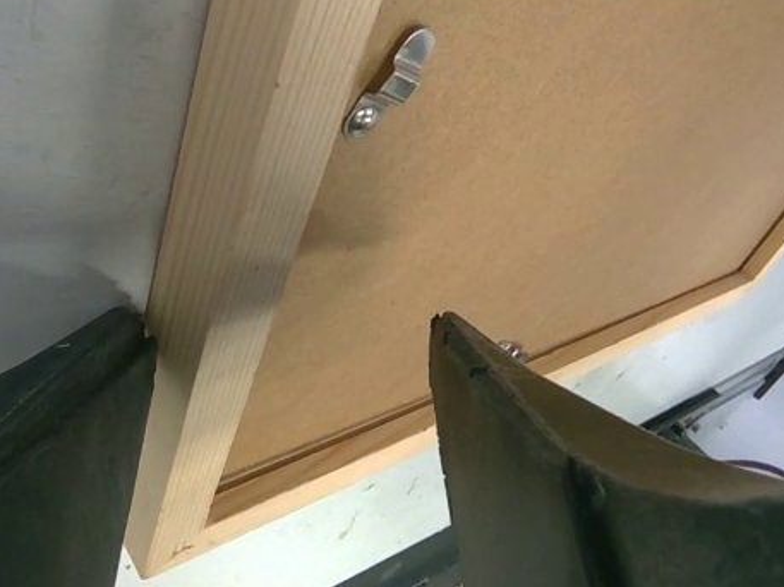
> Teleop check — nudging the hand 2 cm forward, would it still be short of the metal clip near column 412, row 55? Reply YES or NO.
YES
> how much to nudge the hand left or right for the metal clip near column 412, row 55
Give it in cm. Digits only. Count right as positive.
2.3
